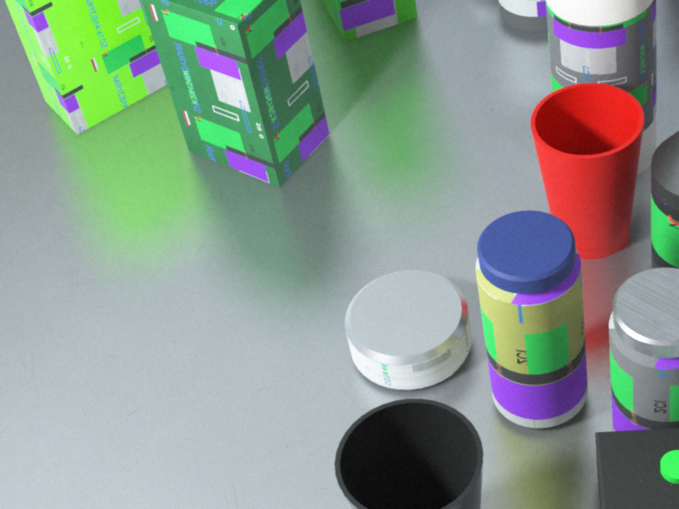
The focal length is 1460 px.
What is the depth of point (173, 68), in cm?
112.4
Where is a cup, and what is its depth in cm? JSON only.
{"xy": [591, 179], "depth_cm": 97.7}
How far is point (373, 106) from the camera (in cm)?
120.0
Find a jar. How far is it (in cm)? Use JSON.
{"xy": [532, 317], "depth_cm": 86.7}
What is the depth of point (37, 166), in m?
1.215
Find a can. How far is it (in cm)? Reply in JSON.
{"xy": [409, 329], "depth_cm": 98.3}
